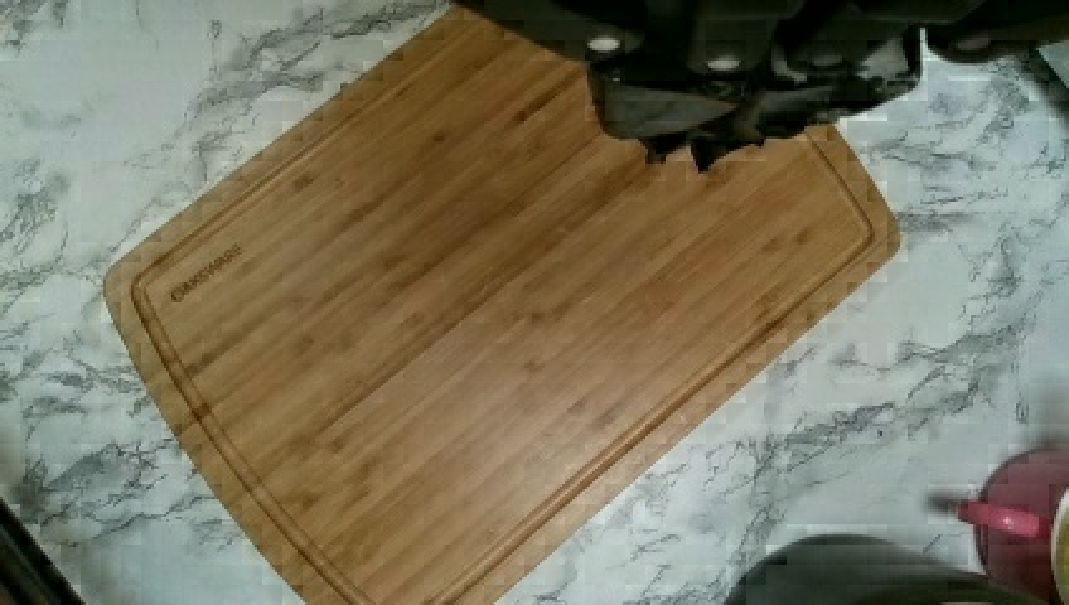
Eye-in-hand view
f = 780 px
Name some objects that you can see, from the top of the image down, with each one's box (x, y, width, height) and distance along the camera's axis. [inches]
wooden cutting board: [106, 10, 792, 595]; 18.0 in
red mug: [958, 449, 111, 156]; 15.8 in

